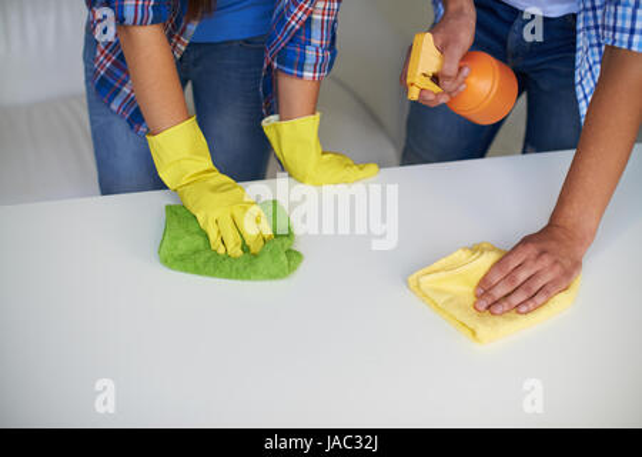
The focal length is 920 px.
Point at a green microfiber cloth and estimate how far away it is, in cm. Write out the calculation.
Pixel: (211, 263)
Endpoints: (161, 243), (301, 254)
Size in pixels = sqrt((301 - 161)^2 + (254 - 243)^2) = 140 px
Real size: about 19.7 cm
Depth = focal length * real size / size in pixels = 920 * 19.7 / 140 = 129.5 cm
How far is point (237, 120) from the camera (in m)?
1.641
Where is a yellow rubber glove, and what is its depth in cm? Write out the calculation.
Pixel: (209, 190)
Endpoints: (161, 132), (257, 252)
Size in pixels = sqrt((257 - 161)^2 + (252 - 132)^2) = 154 px
Real size: about 22.9 cm
Depth = focal length * real size / size in pixels = 920 * 22.9 / 154 = 136.8 cm
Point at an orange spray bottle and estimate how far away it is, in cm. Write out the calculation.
Pixel: (478, 82)
Endpoints: (410, 59), (514, 103)
Size in pixels = sqrt((514 - 410)^2 + (103 - 59)^2) = 113 px
Real size: about 16.5 cm
Depth = focal length * real size / size in pixels = 920 * 16.5 / 113 = 134.3 cm
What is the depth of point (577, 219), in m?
1.268
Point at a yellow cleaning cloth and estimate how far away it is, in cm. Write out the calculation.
Pixel: (461, 294)
Endpoints: (411, 276), (562, 310)
Size in pixels = sqrt((562 - 411)^2 + (310 - 276)^2) = 155 px
Real size: about 20.8 cm
Depth = focal length * real size / size in pixels = 920 * 20.8 / 155 = 123.5 cm
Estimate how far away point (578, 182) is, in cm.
127.0
